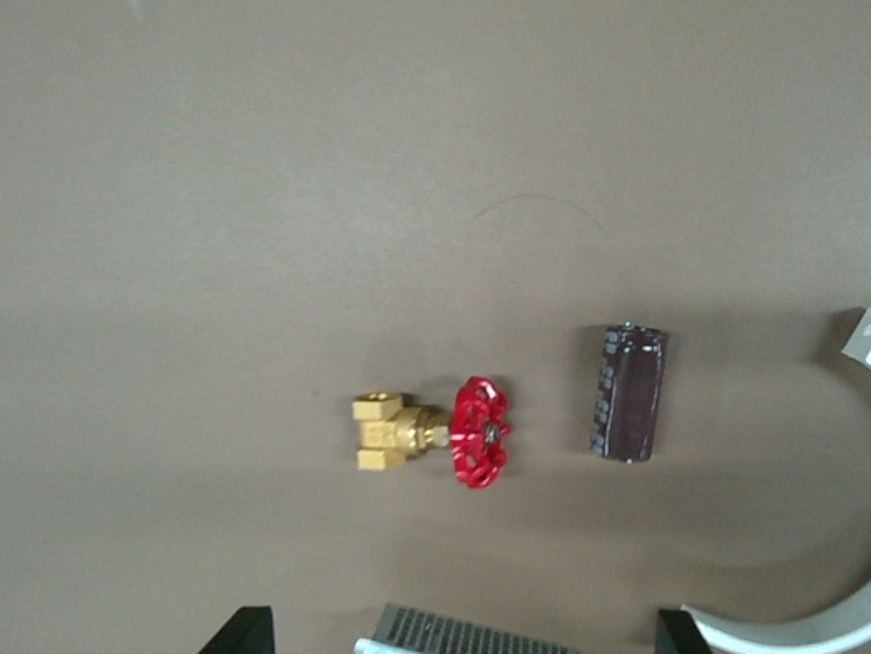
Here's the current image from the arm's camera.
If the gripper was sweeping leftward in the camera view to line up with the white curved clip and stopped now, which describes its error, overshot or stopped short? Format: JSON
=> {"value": "overshot"}
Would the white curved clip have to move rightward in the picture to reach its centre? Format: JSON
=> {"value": "no"}
